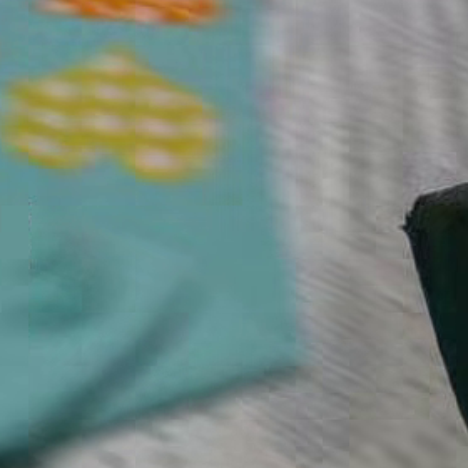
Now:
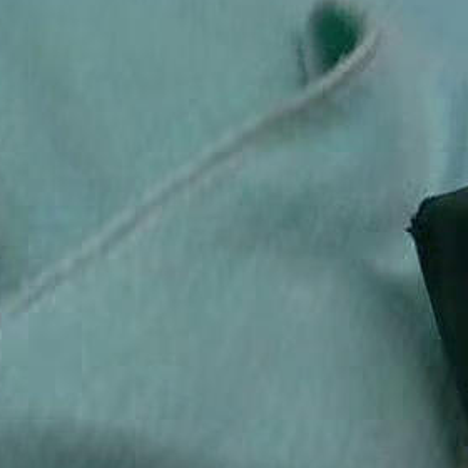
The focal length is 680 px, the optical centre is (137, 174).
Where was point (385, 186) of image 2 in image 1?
[76, 284]
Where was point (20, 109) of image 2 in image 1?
out of view
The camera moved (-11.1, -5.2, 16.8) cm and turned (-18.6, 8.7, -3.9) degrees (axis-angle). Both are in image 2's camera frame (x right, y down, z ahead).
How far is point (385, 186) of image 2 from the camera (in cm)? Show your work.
Match in image 1: (76, 284)
Lens distortion: small
Corrected for the turn = (76, 284) rotated by (18.6, -8.7, 3.9) degrees = (-31, 53)
Shift in x = -31 − 385 = -416 px
Pixels from centre = -31 − 137 = -168 px
Depth = (focal length × move right − pixels from centre × move ahead) ÷ shift = (680 × (-11.1) − (-168) × 16.8) ÷ (-416) = (-7548 − (-2822.4)) ÷ (-416) = -4725.6 ÷ (-416) = 11.4 cm
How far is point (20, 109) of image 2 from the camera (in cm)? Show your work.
Match in image 1: out of view, so can't triangulate
Depth by eye ≈ 11.6 cm
